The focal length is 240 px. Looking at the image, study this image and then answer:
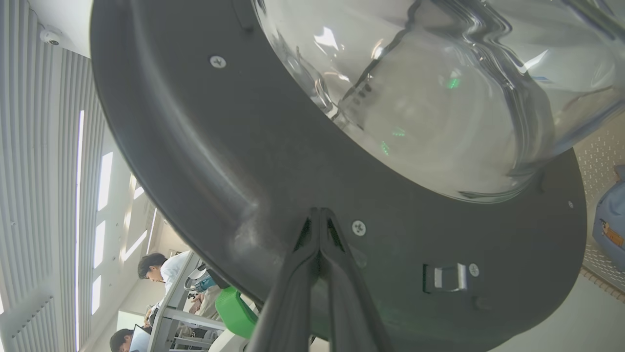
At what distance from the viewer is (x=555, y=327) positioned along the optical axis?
1.192 feet
